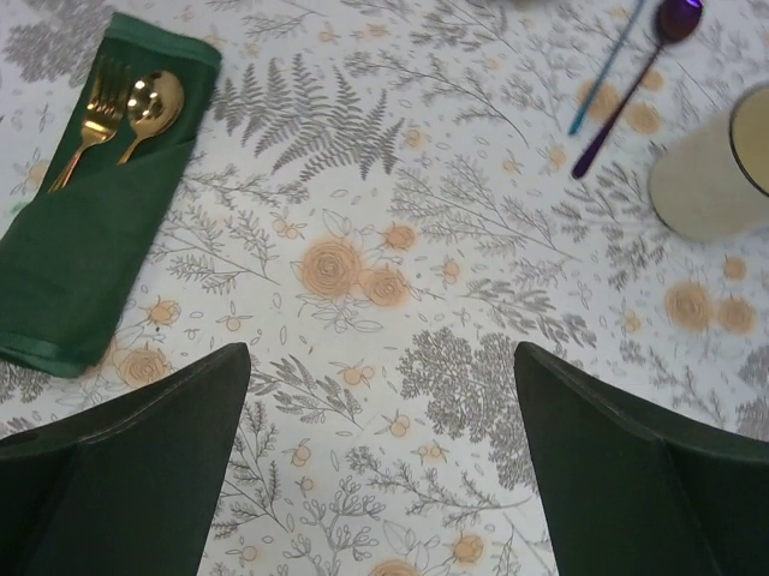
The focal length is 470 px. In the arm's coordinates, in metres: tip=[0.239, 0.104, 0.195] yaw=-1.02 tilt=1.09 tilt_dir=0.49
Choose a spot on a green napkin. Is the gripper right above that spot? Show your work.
Green napkin: pixel (73, 249)
Going straight down, the gripper lands at: (353, 376)
Error right in the picture ≈ -0.177 m
Error up in the picture ≈ 0.075 m
Picture right, in the arm's axes = (cos(yaw), sin(yaw)) = (cos(-1.02), sin(-1.02)) = (0.523, -0.852)
Picture up, in the arm's axes = (-sin(yaw), cos(yaw)) = (0.852, 0.523)
Move = error right · picture right + error up · picture up = -0.177 · (0.523, -0.852) + 0.075 · (0.852, 0.523) = (-0.029, 0.190) m
Goal = tip + move = (0.239, 0.104) + (-0.029, 0.190) = (0.210, 0.294) m
Distance to move = √((-0.029)² + 0.190²) = 0.192 m
Lined up (within 0.02 m)? 0.192 ≥ 0.02, so no
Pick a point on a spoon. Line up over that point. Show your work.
Spoon: pixel (156, 101)
Going straight down, the gripper lands at: (353, 376)
Error right in the picture ≈ -0.140 m
Error up in the picture ≈ 0.183 m
Picture right, in the arm's axes = (cos(yaw), sin(yaw)) = (cos(-1.02), sin(-1.02)) = (0.523, -0.852)
Picture up, in the arm's axes = (-sin(yaw), cos(yaw)) = (0.852, 0.523)
Move = error right · picture right + error up · picture up = -0.140 · (0.523, -0.852) + 0.183 · (0.852, 0.523) = (0.083, 0.215) m
Goal = tip + move = (0.239, 0.104) + (0.083, 0.215) = (0.322, 0.319) m
Distance to move = √(0.083² + 0.215²) = 0.230 m
Already lined up (within 0.02 m)? 0.230 ≥ 0.02, so no
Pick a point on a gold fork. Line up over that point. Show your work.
Gold fork: pixel (105, 108)
Going straight down, the gripper lands at: (353, 376)
Error right in the picture ≈ -0.176 m
Error up in the picture ≈ 0.180 m
Picture right, in the arm's axes = (cos(yaw), sin(yaw)) = (cos(-1.02), sin(-1.02)) = (0.523, -0.852)
Picture up, in the arm's axes = (-sin(yaw), cos(yaw)) = (0.852, 0.523)
Move = error right · picture right + error up · picture up = -0.176 · (0.523, -0.852) + 0.180 · (0.852, 0.523) = (0.061, 0.244) m
Goal = tip + move = (0.239, 0.104) + (0.061, 0.244) = (0.300, 0.348) m
Distance to move = √(0.061² + 0.244²) = 0.252 m
Already lined up (within 0.02 m)? 0.252 ≥ 0.02, so no
